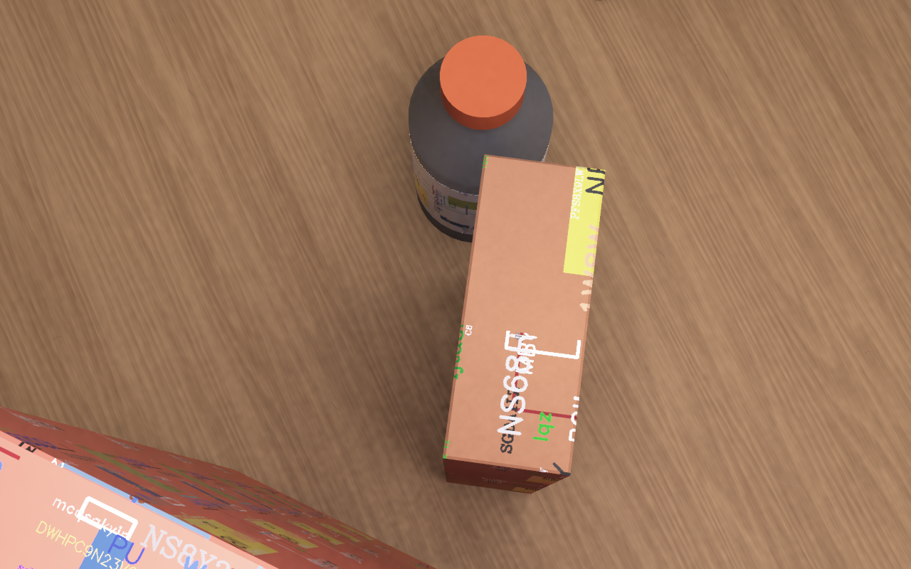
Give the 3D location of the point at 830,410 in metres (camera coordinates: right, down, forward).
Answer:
(0.163, 0.055, 0.514)

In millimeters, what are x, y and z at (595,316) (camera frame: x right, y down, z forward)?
(62, 14, 522)

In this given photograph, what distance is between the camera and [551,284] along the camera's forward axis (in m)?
0.344

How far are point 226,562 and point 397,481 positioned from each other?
0.319m

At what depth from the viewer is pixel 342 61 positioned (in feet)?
1.793

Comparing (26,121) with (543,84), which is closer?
(543,84)

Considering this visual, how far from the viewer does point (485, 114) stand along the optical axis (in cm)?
40.4

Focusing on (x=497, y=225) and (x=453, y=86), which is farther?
(x=453, y=86)

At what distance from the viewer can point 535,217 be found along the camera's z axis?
1.143ft

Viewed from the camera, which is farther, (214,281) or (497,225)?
(214,281)

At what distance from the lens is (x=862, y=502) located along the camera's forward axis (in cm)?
50.6

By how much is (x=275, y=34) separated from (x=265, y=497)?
0.242 m

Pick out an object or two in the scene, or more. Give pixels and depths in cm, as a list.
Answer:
- bottle (473, 126): 41.4 cm

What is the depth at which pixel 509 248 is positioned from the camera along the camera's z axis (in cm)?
34.7

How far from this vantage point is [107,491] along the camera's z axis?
0.194m

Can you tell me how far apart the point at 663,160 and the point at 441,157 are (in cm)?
14.2

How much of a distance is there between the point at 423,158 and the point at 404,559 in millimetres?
150

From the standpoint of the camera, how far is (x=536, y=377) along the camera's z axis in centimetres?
33.9
